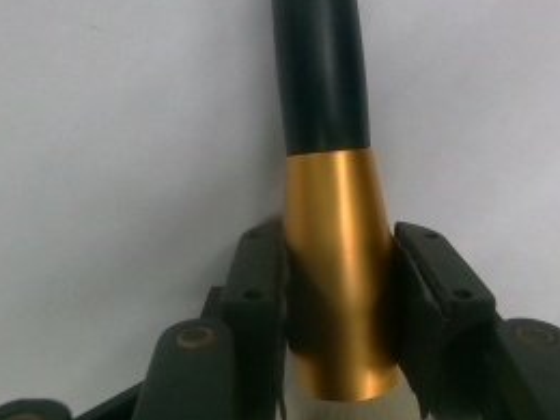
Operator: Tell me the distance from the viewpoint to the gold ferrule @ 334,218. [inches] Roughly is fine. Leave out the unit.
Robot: 3
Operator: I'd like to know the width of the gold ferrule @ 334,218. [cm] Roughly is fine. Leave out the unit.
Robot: 2
